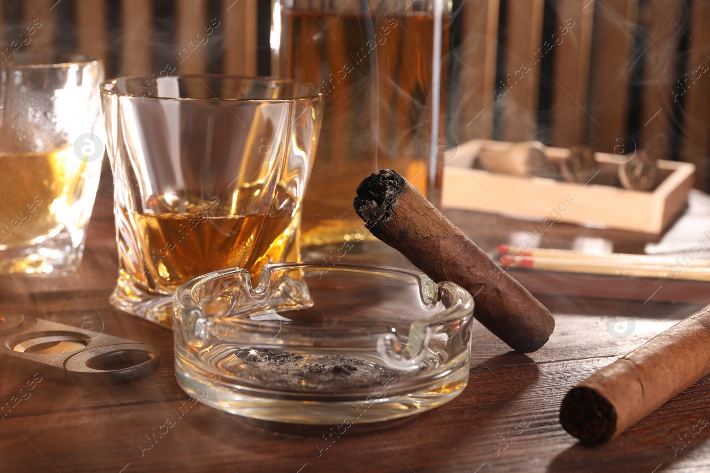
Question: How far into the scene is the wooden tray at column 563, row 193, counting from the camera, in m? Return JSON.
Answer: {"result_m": 0.635}

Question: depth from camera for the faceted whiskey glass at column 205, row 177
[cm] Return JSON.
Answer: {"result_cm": 44.5}

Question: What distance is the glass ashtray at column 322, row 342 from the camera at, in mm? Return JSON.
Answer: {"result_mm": 352}

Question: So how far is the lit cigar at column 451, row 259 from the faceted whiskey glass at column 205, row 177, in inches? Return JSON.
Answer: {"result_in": 4.4}

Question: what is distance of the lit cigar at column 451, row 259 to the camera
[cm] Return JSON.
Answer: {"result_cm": 39.8}

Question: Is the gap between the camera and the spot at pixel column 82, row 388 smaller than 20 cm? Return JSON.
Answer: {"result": false}

